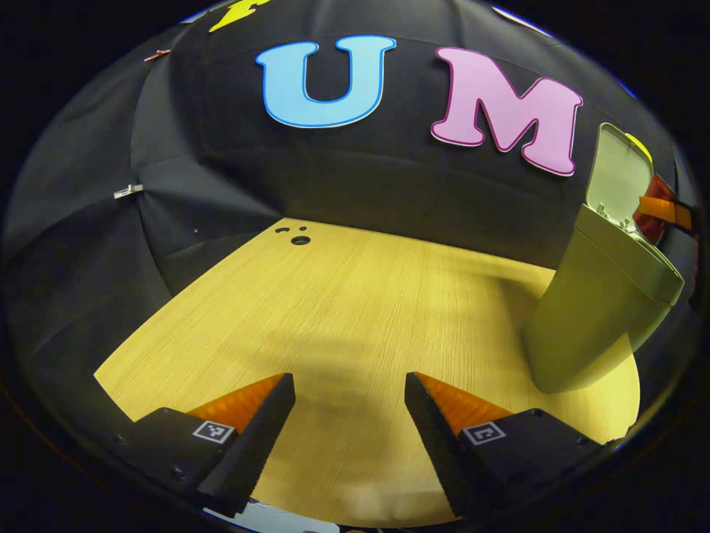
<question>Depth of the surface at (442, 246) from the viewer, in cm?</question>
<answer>67.4 cm</answer>
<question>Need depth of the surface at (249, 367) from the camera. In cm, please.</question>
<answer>29.4 cm</answer>
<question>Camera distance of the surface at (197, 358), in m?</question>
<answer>0.286 m</answer>
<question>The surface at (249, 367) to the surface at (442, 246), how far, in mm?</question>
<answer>611 mm</answer>
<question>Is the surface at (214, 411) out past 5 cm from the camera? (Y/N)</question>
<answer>Y</answer>
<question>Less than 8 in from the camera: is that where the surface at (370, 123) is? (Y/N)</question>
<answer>N</answer>
